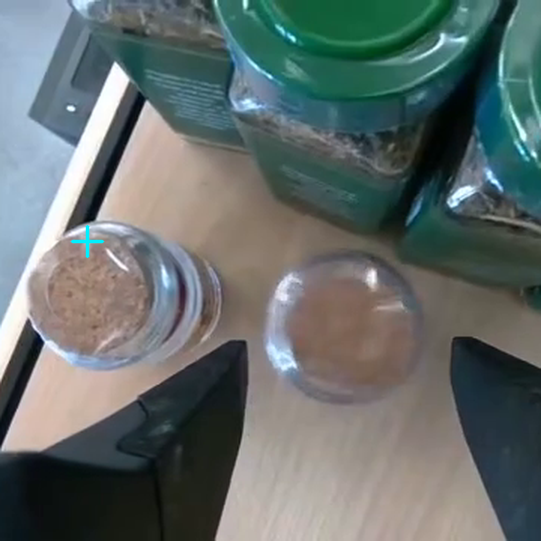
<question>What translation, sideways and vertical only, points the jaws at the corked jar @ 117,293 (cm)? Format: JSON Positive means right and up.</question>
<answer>{"right_cm": -5.4, "up_cm": 1.3}</answer>
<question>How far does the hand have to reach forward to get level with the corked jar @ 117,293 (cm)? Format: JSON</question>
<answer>{"value_cm": 0.7}</answer>
